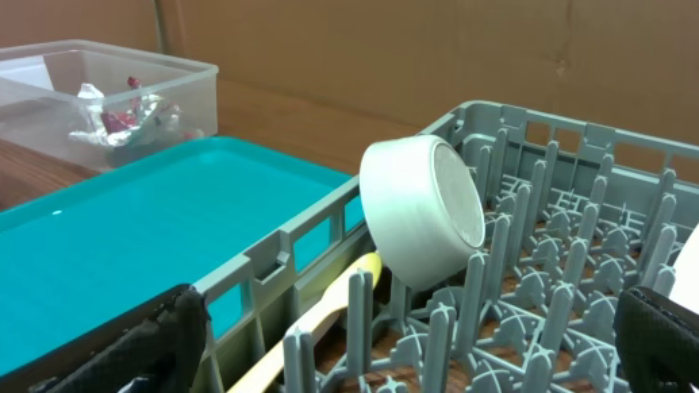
Operator: sideways offset the grey rack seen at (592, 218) vs gripper
Reply in plain English.
Robot: About 6.4 inches right.
Operator: Need the left-right offset of the yellow spoon wrt the fingertips. Reply in plain English.
Robot: Roughly 2.3 inches left for the yellow spoon.
Operator: Along the approach axis only, how far from the fingertips to the yellow spoon? Reply in plain English.
Robot: Around 5.1 inches to go.
